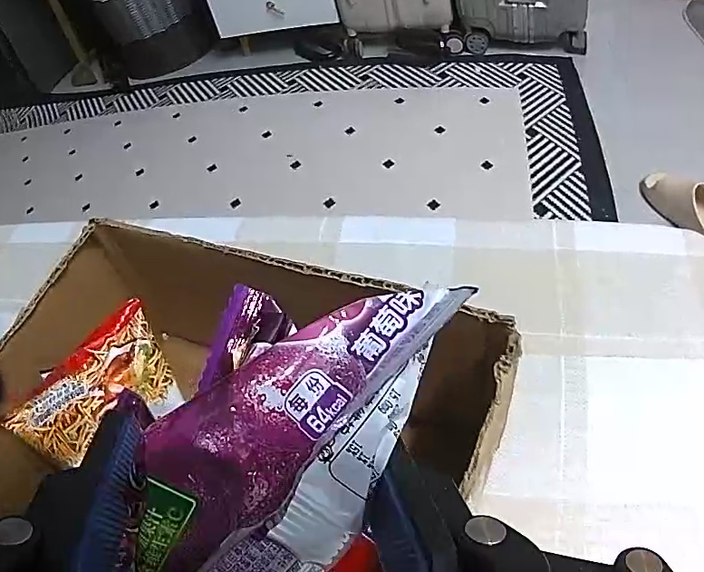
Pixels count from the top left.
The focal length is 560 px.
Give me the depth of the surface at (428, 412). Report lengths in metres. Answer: 0.254 metres
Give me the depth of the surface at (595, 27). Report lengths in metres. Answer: 1.530 metres
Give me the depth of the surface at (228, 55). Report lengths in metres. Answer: 1.727 metres
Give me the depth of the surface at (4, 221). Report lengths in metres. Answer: 1.356 metres
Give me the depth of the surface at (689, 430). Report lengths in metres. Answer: 0.249 metres
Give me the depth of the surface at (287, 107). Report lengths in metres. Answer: 1.430 metres
